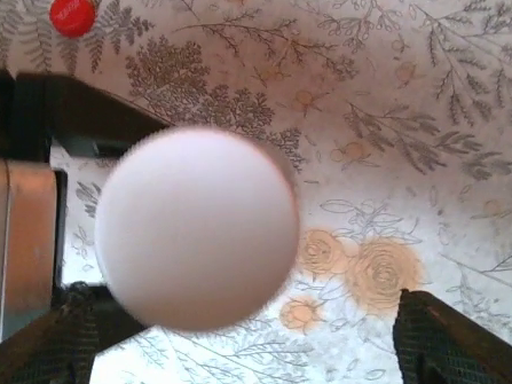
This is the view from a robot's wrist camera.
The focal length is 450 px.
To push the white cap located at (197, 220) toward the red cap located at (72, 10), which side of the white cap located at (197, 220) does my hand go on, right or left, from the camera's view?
right
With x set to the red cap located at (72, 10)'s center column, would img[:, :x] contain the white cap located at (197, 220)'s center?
no
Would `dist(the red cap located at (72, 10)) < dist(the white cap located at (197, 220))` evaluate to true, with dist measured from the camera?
no
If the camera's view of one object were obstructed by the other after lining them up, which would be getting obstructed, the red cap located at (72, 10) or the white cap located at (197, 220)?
the red cap
